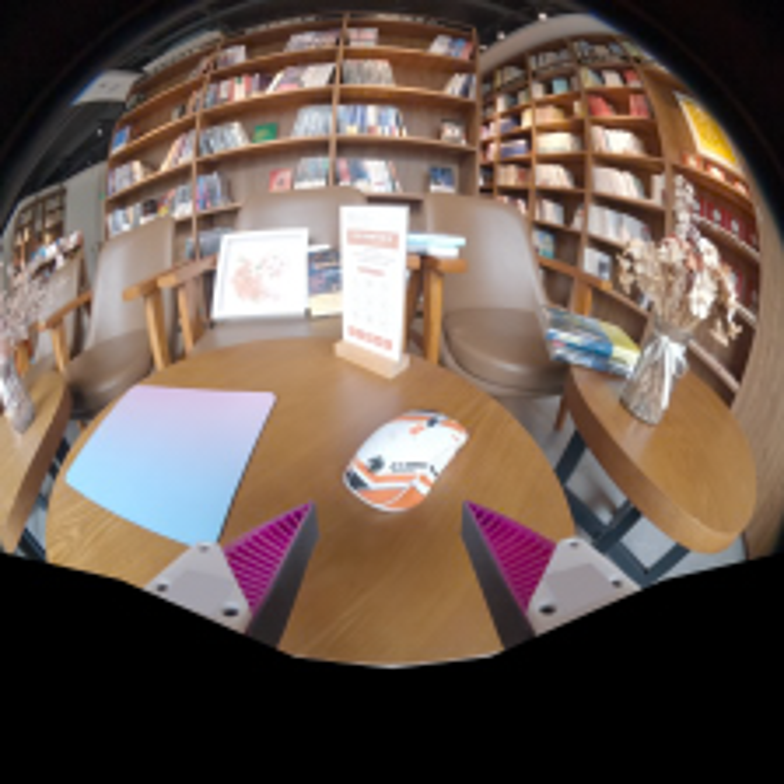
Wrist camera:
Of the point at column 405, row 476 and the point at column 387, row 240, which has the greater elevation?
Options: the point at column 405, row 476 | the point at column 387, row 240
the point at column 387, row 240
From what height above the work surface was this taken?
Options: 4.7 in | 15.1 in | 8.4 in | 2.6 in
8.4 in
